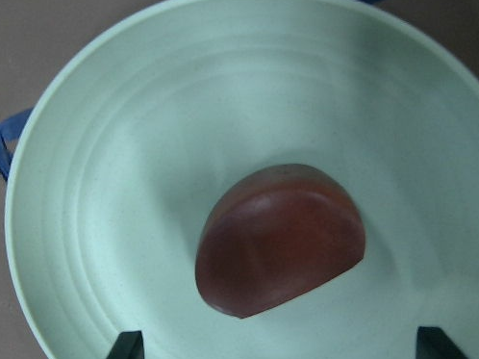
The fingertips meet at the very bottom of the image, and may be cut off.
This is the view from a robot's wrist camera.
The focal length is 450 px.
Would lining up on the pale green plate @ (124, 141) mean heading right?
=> Nope.
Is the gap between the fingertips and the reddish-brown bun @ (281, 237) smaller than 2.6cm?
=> Nope.
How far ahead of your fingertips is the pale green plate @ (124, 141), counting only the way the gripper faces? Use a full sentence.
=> The along-axis distance from the fingertips to the pale green plate @ (124, 141) works out to 30mm.
